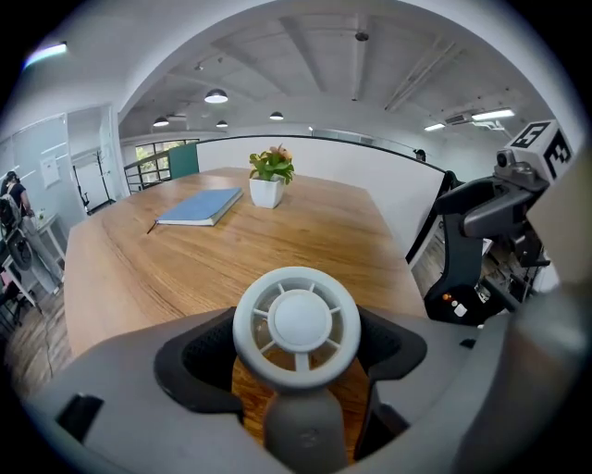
**In this photo, does pixel <204, 254> lie less than 40 cm from the point the shot was taken from?
(1) Yes (2) No**
(1) Yes

**In this photo, does pixel <205, 307> lie less than 30 cm from the point the shot was taken from?
(1) No (2) Yes**
(2) Yes

**In this photo, does pixel <369, 264> lie less than 10 cm from the point the shot was taken from?
(1) No (2) Yes**
(1) No

